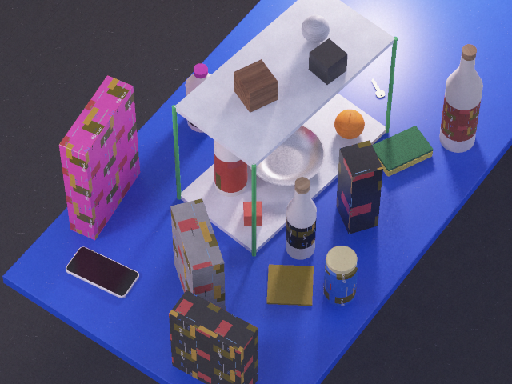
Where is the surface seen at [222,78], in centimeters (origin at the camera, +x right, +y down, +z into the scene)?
(-6.6, -22.4, 400.4)

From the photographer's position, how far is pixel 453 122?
4211mm

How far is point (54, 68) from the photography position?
529.8 centimetres

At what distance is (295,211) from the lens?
4013 millimetres

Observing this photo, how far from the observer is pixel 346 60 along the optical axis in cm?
398.4

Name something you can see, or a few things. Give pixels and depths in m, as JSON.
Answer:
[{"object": "block", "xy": [248, 214], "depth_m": 4.142}]

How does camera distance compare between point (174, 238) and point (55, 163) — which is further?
point (55, 163)

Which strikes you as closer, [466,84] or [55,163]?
[466,84]

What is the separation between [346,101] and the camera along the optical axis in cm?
435.4

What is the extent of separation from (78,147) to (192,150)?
422 mm

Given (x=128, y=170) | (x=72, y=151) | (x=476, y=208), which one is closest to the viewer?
(x=72, y=151)

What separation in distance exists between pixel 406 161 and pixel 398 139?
0.190 ft

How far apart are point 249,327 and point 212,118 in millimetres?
429

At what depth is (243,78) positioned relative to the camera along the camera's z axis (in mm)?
3926

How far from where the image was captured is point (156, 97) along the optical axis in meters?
5.244

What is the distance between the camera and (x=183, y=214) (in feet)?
12.963

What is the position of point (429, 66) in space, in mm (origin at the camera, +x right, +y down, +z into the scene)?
(379, -274, 4422)

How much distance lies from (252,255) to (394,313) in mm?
823
